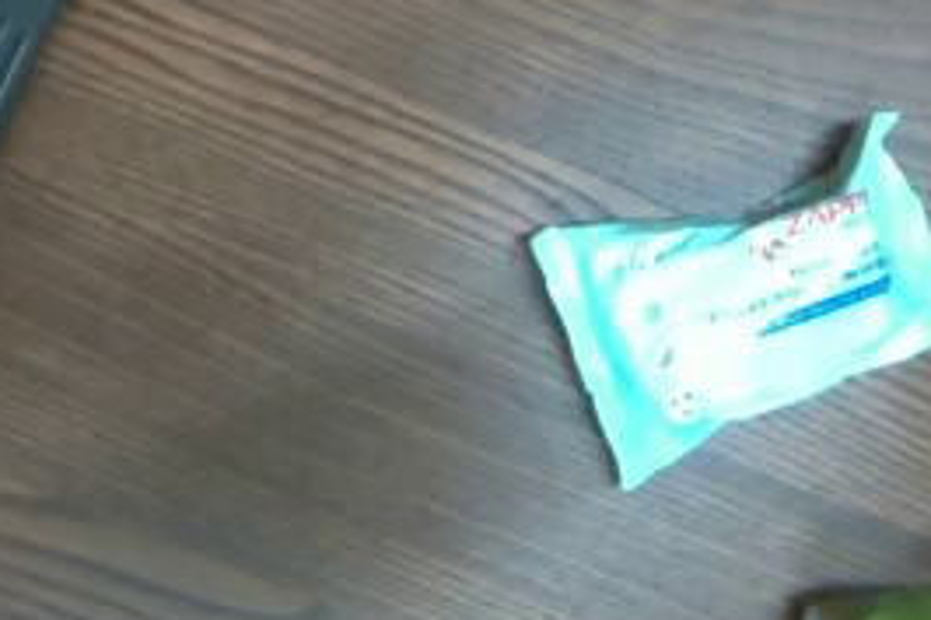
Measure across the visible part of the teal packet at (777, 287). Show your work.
Real size ≈ 12.2 cm
Endpoints: (578, 363), (929, 230)
Size in pixels = √((929 - 578)² + (363 - 230)²) = 375 px
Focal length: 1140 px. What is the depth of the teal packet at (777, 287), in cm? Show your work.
Depth = focal length · real size / size in pixels = 1140 · 12.2 / 375 = 37.1 cm
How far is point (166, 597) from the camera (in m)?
0.359
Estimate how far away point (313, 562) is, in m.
0.364
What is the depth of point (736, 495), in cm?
37.8
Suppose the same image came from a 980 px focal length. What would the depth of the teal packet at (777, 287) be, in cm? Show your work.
Depth = focal length · real size / size in pixels = 980 · 12.2 / 375 = 31.9 cm
